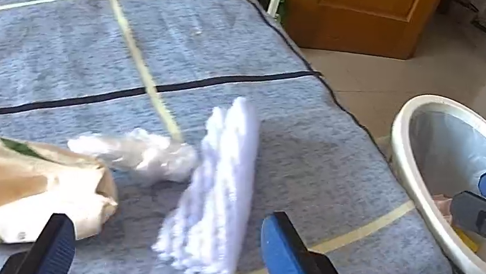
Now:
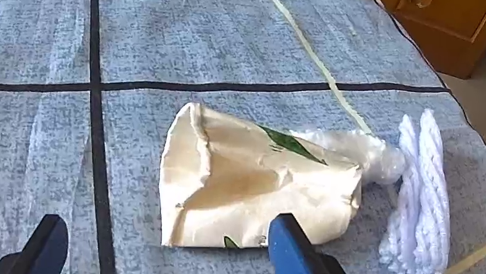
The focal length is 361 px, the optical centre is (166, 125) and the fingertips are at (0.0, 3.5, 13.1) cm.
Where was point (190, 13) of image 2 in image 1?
[26, 41]
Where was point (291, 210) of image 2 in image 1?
[62, 210]
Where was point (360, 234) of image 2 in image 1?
[145, 231]
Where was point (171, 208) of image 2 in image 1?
out of view
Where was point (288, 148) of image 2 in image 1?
[29, 157]
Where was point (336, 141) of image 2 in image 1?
[109, 143]
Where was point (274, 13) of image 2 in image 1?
[112, 27]
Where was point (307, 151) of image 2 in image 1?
[43, 155]
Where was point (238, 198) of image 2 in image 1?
[12, 201]
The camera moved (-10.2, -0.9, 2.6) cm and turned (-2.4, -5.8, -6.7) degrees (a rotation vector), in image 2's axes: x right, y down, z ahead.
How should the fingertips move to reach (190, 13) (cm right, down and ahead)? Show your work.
In image 1: (26, 41)
Lens distortion: too large to triangulate
Depth by eye ≈ 28.0 cm
Right of the camera ≈ 1.9 cm
Down from the camera ≈ -9.0 cm
From the fingertips = (right, down, depth) − fingertips = (1.9, -9.0, 28.0) − (0.0, 3.5, 13.1) = (1.9, -12.5, 14.9) cm
Between the fingers? no
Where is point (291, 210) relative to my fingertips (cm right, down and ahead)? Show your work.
In image 1: (62, 210)
Lens distortion: too large to triangulate
Depth by eye ≈ 15.1 cm
Right of the camera ≈ 5.6 cm
Down from the camera ≈ 3.8 cm
From the fingertips = (right, down, depth) − fingertips = (5.6, 3.8, 15.1) − (0.0, 3.5, 13.1) = (5.6, 0.3, 2.0) cm
Between the fingers? no
